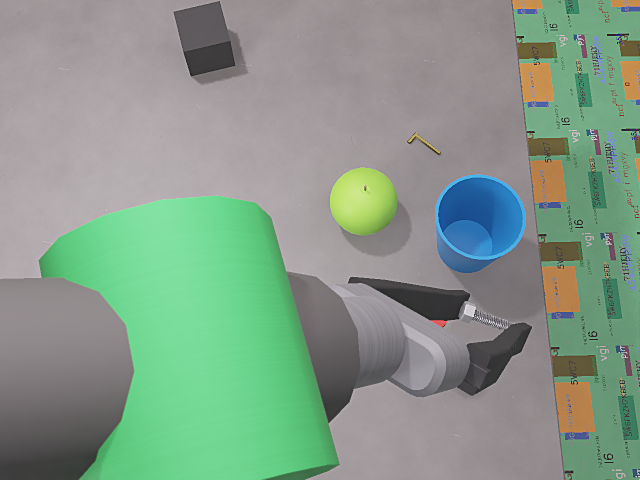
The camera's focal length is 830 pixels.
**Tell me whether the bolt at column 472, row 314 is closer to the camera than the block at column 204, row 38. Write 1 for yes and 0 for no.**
1

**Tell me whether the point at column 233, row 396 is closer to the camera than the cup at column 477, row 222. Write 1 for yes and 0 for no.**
1

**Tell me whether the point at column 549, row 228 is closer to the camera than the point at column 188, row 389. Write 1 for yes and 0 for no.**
0

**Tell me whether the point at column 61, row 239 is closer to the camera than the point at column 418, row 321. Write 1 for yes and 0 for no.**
1

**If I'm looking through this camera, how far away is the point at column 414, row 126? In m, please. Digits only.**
0.921

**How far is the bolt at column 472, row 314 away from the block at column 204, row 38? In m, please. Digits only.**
0.489

